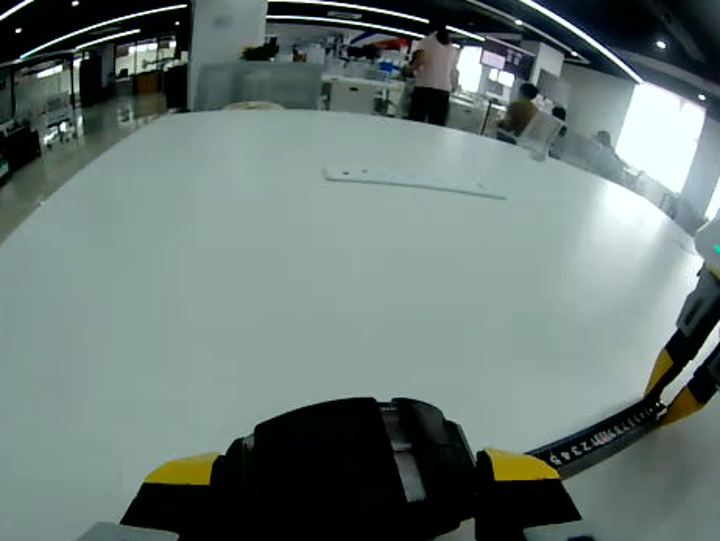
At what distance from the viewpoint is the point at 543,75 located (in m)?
3.20

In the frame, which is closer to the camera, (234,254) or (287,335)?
(287,335)

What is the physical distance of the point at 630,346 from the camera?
9.63 inches

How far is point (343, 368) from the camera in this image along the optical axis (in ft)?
0.63

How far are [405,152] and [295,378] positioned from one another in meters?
0.55

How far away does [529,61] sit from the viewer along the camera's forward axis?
2776 mm

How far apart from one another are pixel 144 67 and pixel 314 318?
6.21 meters

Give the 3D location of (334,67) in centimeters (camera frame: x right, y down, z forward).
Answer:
(-42.5, -330.5, 464.4)

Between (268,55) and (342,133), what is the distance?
2978 millimetres

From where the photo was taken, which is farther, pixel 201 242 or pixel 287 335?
pixel 201 242

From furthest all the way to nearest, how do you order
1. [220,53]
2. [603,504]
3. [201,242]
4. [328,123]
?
[220,53] → [328,123] → [201,242] → [603,504]

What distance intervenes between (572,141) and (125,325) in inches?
152.18

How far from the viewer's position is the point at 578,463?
0.14 metres

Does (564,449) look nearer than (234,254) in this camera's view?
Yes

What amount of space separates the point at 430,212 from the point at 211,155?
359 mm

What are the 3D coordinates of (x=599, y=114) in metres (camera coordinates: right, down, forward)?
(4.045, -2.773, 4.091)

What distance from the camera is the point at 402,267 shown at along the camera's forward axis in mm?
287

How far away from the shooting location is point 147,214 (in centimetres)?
30.7

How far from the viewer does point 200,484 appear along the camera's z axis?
0.229ft

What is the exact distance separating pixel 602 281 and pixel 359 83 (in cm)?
291.0

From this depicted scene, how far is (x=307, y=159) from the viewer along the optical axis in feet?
1.62

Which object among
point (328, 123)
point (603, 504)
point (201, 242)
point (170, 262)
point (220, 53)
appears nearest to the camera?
point (603, 504)

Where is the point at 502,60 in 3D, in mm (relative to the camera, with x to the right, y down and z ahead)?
(1533, -2343, 2843)
